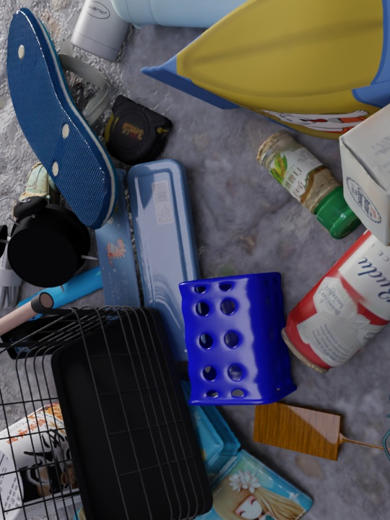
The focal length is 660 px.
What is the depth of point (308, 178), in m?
0.581
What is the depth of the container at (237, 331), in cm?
62.4
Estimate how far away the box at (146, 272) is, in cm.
69.1
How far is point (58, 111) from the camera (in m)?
0.690
